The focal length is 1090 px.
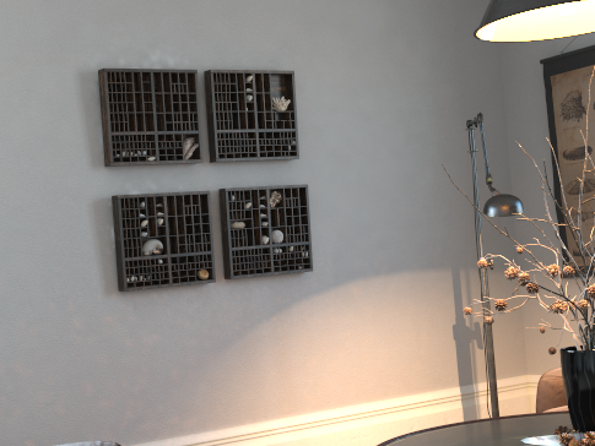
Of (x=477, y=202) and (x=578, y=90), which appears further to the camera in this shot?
(x=578, y=90)

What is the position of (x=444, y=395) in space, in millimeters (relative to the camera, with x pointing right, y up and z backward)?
(759, -895, -5705)

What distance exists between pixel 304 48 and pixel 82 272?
163 centimetres

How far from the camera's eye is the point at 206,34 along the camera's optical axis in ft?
16.6

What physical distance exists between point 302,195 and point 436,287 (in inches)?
38.6

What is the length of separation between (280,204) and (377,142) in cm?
72

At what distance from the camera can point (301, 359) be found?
5.21 metres

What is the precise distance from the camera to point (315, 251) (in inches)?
209

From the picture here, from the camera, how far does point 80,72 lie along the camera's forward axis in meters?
4.65

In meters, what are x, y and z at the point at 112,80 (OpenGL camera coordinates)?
(-0.80, 0.62, -4.69)

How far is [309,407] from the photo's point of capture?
5214mm

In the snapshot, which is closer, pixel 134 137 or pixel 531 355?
pixel 134 137

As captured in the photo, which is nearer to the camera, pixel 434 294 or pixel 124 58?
pixel 124 58

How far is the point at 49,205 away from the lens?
14.8 ft

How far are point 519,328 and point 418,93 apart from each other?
1407 mm

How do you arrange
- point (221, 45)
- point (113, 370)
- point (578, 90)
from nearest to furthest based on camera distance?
point (113, 370)
point (221, 45)
point (578, 90)

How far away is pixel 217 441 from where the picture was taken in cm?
486

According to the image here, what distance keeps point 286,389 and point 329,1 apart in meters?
1.91

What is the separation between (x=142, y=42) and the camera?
15.9 ft

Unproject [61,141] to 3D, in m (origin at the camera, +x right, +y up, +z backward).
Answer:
(-1.00, 0.35, -4.57)

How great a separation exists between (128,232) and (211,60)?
0.93m

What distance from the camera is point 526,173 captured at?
6053 millimetres

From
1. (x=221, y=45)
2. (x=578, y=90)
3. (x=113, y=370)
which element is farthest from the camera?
(x=578, y=90)
